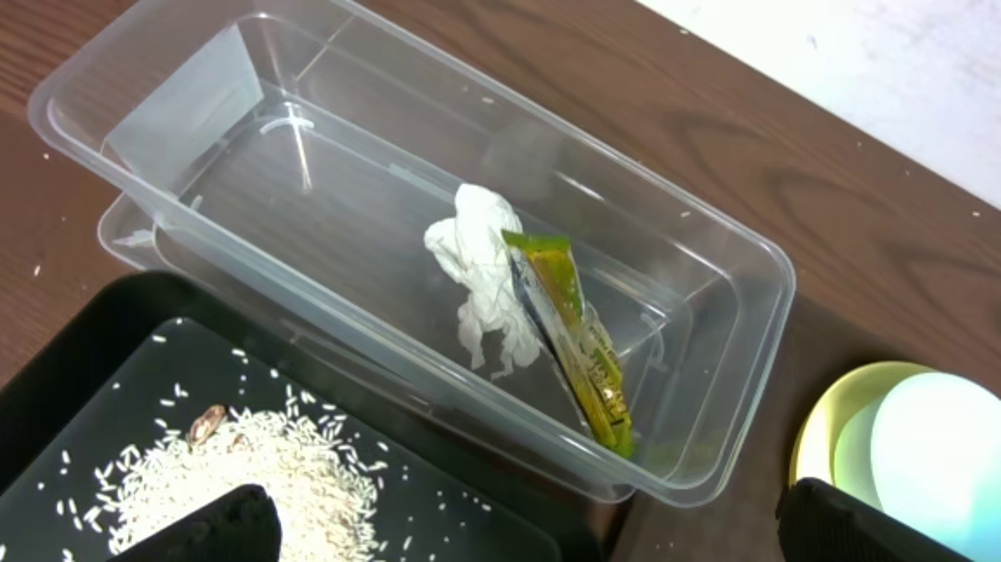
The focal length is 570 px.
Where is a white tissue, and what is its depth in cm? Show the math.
Position in the image: (464, 241)
Edges: (458, 194), (519, 365)
Size in the image = sqrt((519 - 458)**2 + (365 - 194)**2) = 182 px
Real size ~ 10.2 cm
Distance from the camera = focal length * real size / size in the image = 570 * 10.2 / 182 = 31.9 cm
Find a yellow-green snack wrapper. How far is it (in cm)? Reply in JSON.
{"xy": [542, 261], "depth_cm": 31.1}
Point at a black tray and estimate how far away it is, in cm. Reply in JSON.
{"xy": [526, 540], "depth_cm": 29.7}
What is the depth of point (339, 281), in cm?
32.8
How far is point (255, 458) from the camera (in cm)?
28.5
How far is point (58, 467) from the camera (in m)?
0.266
